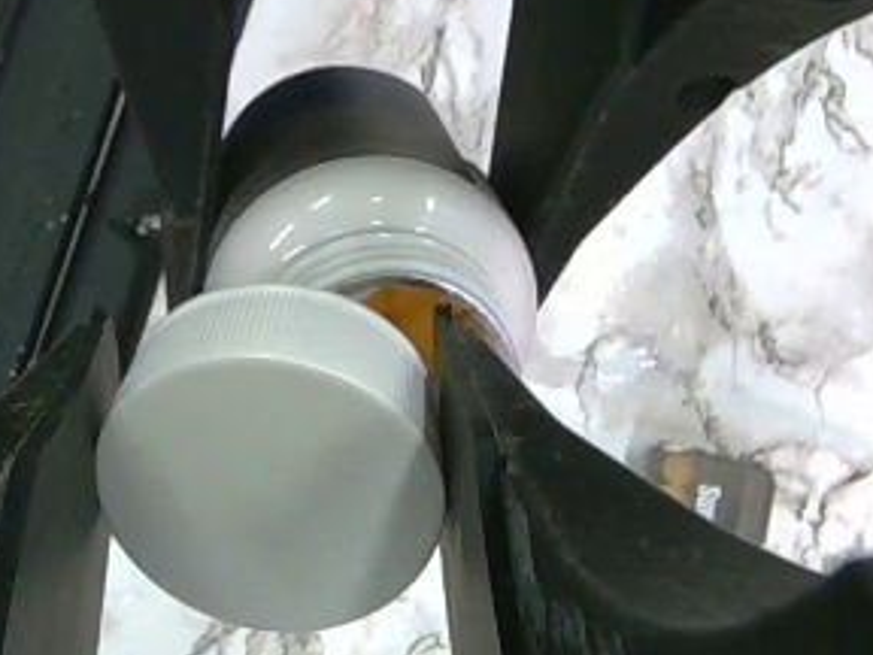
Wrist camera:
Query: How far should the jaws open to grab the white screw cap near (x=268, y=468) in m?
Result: roughly 0.036 m
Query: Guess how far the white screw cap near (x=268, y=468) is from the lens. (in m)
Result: Looks like 0.125 m.
